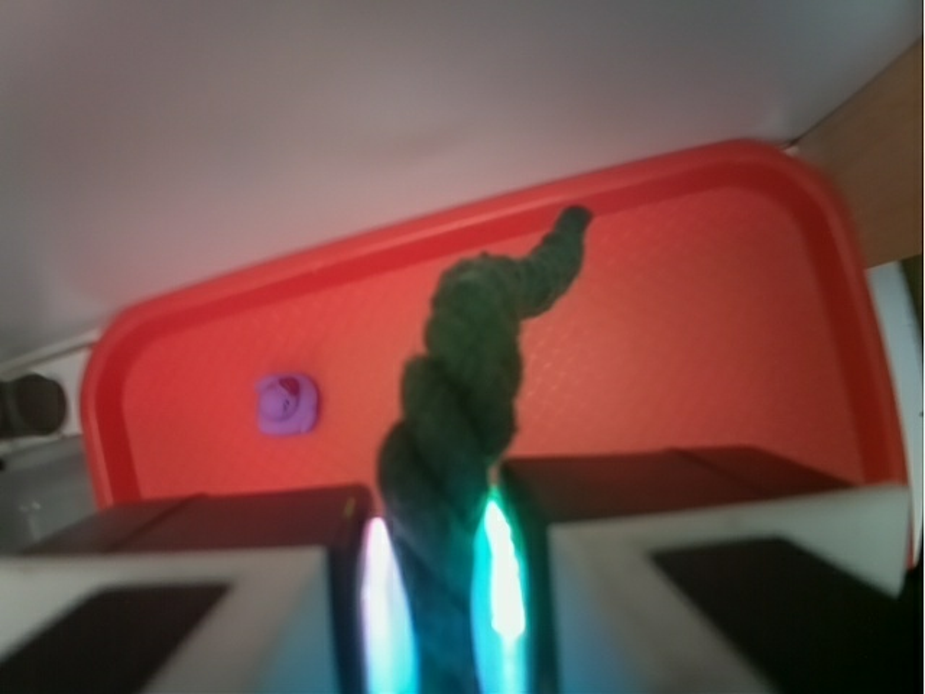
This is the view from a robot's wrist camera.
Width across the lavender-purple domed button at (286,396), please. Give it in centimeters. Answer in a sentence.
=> The width across the lavender-purple domed button at (286,396) works out to 2.8 cm.
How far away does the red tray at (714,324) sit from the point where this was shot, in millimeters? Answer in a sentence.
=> The estimated depth of the red tray at (714,324) from the camera is 222 mm.
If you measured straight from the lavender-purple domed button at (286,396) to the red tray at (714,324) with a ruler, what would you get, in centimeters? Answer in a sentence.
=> The distance of the lavender-purple domed button at (286,396) from the red tray at (714,324) is about 20.7 cm.
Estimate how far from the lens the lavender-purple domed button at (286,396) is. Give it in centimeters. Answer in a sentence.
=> The lavender-purple domed button at (286,396) is at a depth of 22.8 cm.
